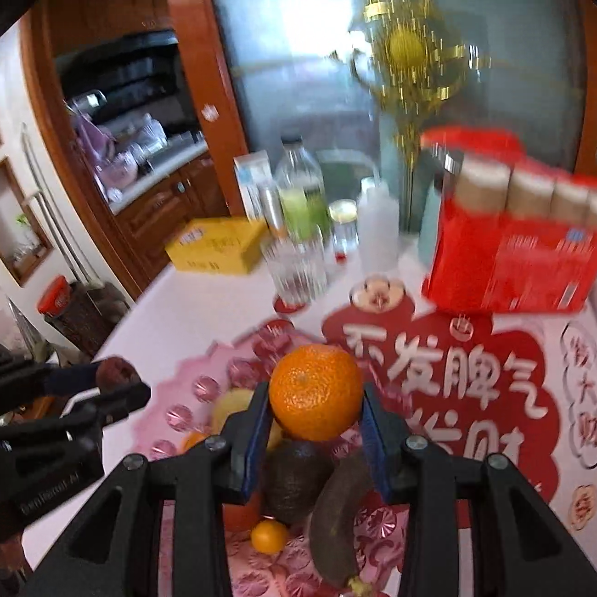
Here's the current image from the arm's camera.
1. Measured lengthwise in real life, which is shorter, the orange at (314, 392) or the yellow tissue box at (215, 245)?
the orange
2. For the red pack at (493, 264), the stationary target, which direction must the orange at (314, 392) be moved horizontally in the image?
right
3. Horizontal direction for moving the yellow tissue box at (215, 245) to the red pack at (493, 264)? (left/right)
right
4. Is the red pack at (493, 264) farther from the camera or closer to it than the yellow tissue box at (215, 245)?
closer
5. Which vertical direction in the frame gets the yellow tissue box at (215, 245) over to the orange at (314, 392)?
down
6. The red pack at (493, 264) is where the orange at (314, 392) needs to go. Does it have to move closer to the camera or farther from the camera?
farther
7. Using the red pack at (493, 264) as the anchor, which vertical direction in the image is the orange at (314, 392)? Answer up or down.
down
